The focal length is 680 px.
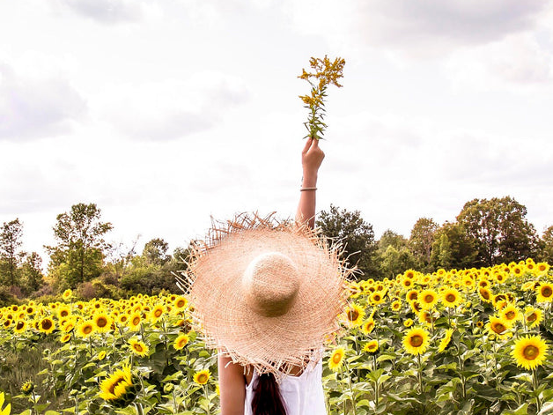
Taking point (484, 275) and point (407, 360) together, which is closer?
point (407, 360)

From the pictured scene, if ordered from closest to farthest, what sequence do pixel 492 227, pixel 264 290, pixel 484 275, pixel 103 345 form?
pixel 264 290
pixel 103 345
pixel 484 275
pixel 492 227

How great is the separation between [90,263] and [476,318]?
1834 inches

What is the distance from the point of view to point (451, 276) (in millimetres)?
13742

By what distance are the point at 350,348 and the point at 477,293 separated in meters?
4.08

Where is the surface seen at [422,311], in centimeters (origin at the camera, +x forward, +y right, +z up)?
(951, 201, -144)

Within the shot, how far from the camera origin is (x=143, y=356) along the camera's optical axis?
33.0ft

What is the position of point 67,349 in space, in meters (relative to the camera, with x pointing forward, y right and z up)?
(10.74, -3.28, -2.23)

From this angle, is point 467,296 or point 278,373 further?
point 467,296

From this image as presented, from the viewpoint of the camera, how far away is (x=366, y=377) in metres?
7.97

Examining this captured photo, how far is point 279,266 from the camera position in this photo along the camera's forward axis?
153 inches

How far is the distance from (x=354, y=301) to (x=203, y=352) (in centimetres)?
261

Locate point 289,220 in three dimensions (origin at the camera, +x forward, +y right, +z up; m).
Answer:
(4.49, 0.08, -0.09)

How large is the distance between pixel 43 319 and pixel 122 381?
8.95 m

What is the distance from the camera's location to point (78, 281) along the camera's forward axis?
48.9 meters

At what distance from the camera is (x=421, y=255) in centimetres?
4782

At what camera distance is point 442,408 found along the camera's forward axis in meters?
7.46

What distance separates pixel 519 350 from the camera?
6200mm

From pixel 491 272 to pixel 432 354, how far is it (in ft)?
16.3

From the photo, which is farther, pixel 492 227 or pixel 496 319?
pixel 492 227

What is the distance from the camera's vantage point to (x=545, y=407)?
10.3ft

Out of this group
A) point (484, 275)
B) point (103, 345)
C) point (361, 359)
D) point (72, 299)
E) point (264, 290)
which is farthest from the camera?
point (72, 299)

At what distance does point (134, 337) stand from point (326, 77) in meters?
6.31
